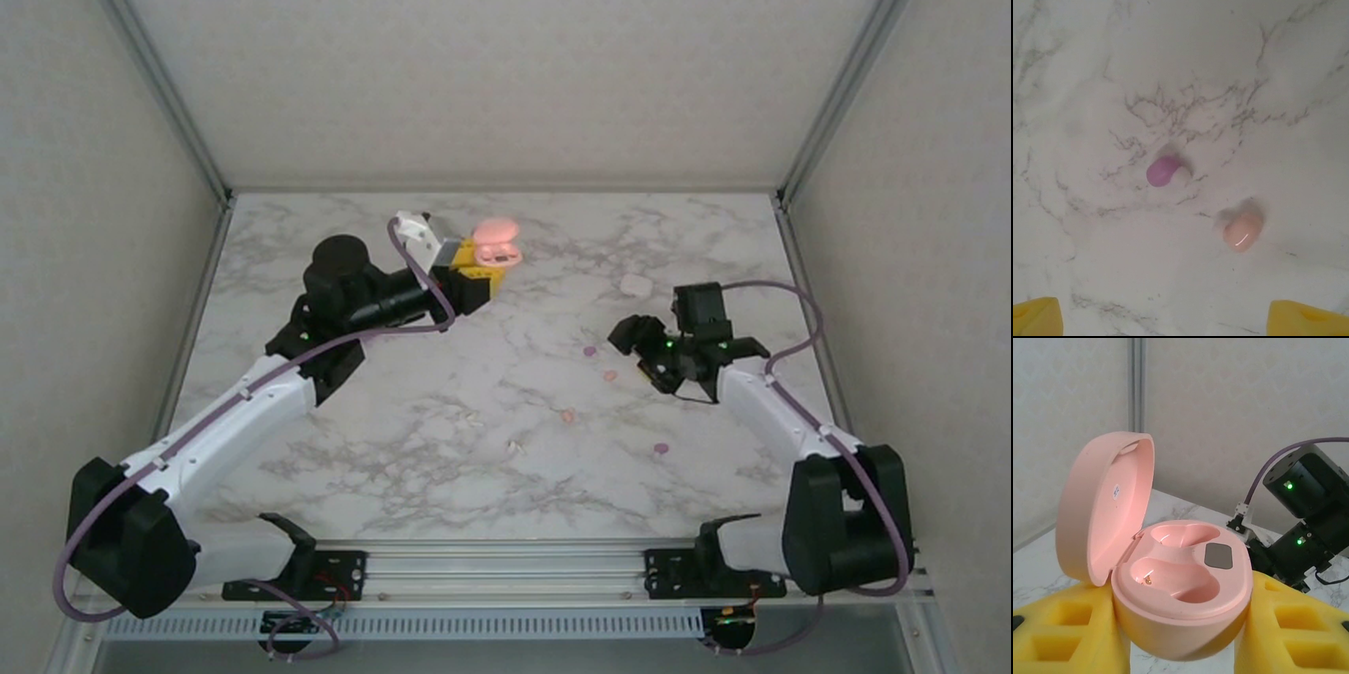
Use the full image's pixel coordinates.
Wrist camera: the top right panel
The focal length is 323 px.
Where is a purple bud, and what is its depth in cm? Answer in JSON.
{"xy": [1164, 170], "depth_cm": 18.2}
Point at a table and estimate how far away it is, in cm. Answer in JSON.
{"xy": [1311, 88], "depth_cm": 14.1}
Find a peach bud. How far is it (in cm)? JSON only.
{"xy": [1243, 230], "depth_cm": 16.2}
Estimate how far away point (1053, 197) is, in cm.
27.7
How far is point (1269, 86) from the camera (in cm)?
15.2
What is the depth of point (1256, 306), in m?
0.18
